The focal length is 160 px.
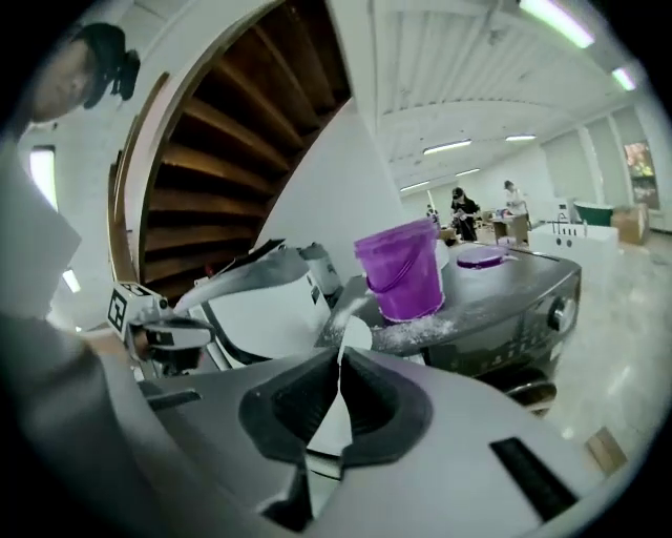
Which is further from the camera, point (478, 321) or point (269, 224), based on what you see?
point (269, 224)

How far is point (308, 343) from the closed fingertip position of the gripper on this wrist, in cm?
46.2

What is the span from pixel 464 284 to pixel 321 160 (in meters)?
1.69

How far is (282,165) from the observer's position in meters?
1.34

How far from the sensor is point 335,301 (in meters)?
1.27

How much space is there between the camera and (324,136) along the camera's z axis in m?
1.36

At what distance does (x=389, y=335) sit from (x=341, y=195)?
1.53 metres

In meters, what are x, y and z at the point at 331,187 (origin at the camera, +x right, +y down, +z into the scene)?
(-0.080, -0.830, 1.514)

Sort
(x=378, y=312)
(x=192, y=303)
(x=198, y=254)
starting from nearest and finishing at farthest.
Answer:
(x=378, y=312) < (x=192, y=303) < (x=198, y=254)

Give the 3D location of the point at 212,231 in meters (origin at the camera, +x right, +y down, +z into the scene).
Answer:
(-1.137, -0.333, 1.184)

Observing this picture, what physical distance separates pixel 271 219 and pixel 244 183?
2.005 feet

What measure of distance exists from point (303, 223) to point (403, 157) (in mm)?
3351

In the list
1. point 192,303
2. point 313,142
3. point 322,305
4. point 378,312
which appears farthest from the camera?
point 313,142

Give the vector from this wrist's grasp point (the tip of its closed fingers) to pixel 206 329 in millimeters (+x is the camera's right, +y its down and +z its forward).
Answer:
(-181, 33, 71)

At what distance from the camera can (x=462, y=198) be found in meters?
2.10

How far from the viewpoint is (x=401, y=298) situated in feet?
0.89

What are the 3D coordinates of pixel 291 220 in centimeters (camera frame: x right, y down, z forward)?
(-52.5, -53.5, 166.3)

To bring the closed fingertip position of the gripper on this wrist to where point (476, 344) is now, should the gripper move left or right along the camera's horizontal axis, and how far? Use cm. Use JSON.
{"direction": "right", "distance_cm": 21.3}

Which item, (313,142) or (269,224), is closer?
(313,142)

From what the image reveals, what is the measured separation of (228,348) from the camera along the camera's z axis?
42.6 centimetres

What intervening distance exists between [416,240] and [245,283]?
1.529 ft

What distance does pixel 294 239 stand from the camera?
171.8 cm

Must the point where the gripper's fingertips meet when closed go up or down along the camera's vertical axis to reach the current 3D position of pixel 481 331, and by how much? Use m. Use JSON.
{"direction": "down", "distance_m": 0.039}

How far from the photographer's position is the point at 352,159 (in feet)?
4.65

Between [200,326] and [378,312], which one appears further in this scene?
[378,312]

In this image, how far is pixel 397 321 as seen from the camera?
28.6cm

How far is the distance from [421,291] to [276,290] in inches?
15.81
